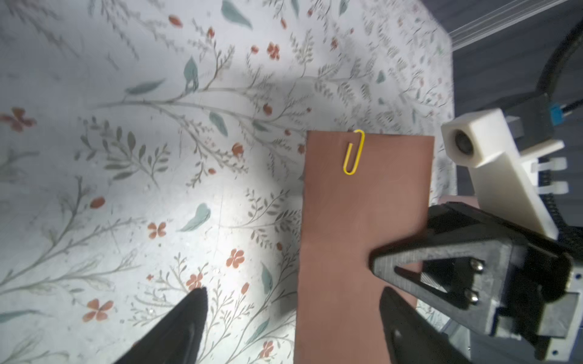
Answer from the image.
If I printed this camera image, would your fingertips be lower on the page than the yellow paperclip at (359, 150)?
Yes.
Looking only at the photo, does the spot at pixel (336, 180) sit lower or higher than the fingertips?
In the photo, the spot at pixel (336, 180) appears higher than the fingertips.
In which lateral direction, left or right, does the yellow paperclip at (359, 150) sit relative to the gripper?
right
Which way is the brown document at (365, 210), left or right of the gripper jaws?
Right, I think.
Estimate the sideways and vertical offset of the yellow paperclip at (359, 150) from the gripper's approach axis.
Move 1.9in right and 1.6in up.
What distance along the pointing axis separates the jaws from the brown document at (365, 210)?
Approximately 2.4in.
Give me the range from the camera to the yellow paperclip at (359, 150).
5.6in or so.
